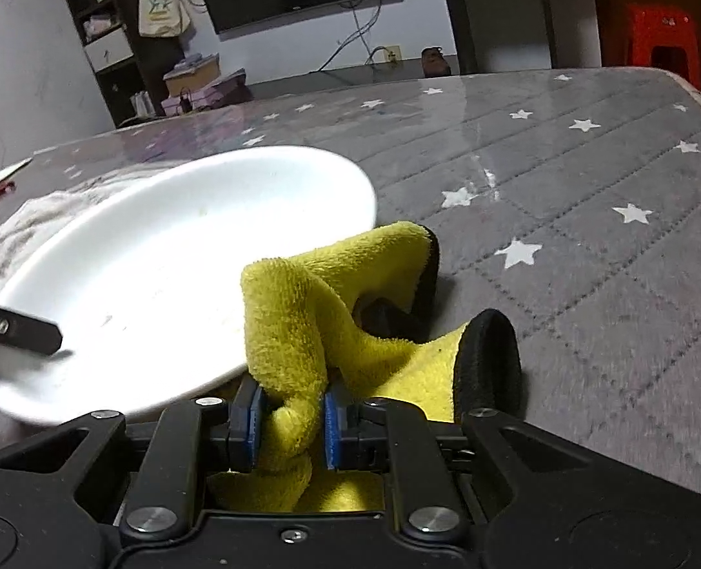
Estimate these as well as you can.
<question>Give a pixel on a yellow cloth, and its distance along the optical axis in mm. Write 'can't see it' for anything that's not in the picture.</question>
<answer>(294, 310), 117 mm</answer>
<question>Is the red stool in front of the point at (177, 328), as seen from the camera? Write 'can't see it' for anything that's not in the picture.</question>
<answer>No</answer>
